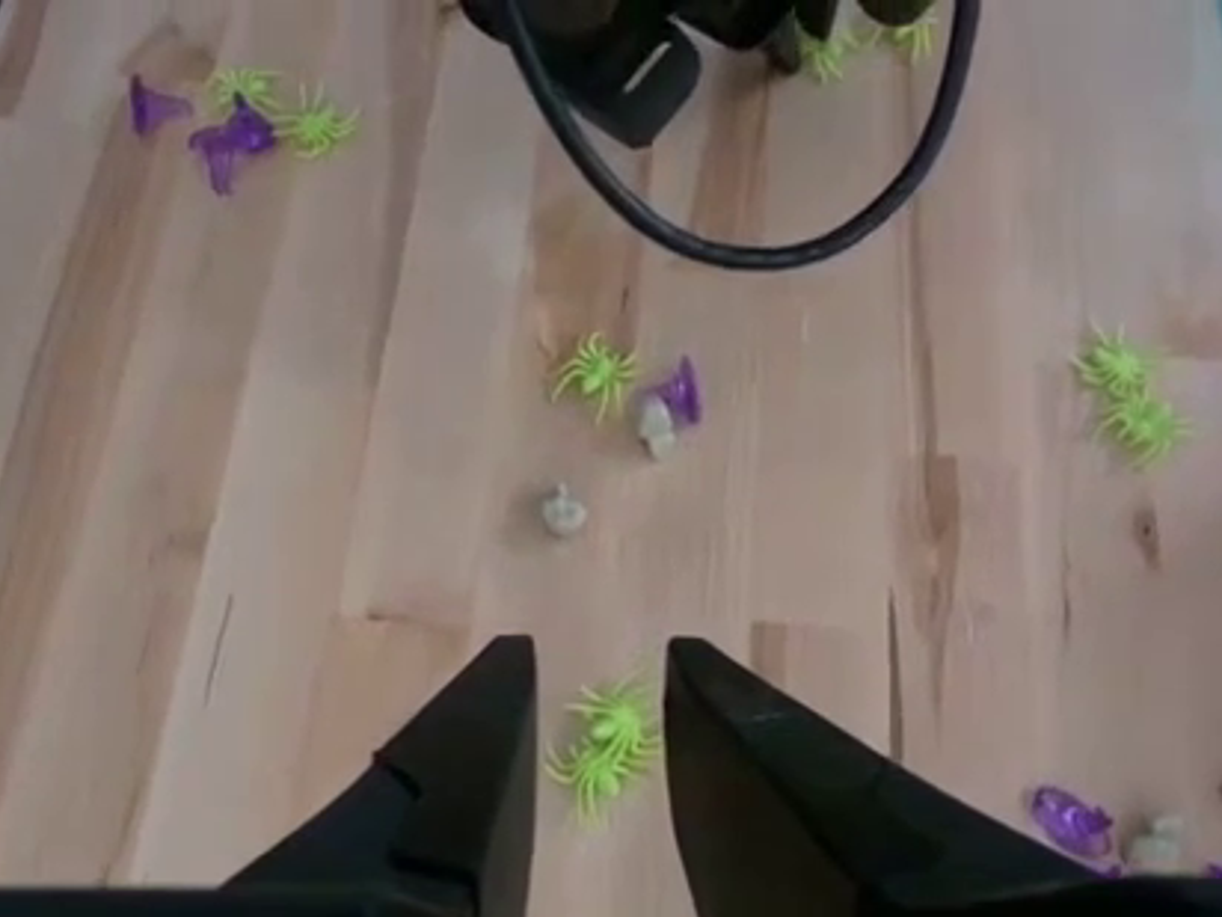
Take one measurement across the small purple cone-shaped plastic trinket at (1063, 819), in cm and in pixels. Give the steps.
Real span ≈ 2.5 cm
Edges: (1029, 801), (1110, 844)
Span in pixels = √((1110 - 1029)² + (844 - 801)²) = 92 px
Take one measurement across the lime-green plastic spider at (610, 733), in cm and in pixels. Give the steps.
Real span ≈ 3.8 cm
Edges: (564, 784), (648, 692)
Span in pixels = √((648 - 564)² + (784 - 692)²) = 125 px
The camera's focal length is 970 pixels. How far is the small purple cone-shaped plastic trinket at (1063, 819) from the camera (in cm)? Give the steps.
Distance from the camera = focal length · real span / span in pixels = 970 · 2.5 / 92 = 26.4 cm
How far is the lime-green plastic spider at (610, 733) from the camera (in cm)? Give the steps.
Distance from the camera = focal length · real span / span in pixels = 970 · 3.8 / 125 = 29.5 cm
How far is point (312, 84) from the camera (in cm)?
37.9
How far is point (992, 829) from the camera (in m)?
0.07
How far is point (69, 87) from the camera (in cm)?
38.1
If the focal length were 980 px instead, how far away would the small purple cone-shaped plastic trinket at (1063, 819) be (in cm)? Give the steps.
Distance from the camera = focal length · real span / span in pixels = 980 · 2.5 / 92 = 26.6 cm
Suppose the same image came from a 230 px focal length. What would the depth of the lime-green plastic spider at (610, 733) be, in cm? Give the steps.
Distance from the camera = focal length · real span / span in pixels = 230 · 3.8 / 125 = 7.0 cm
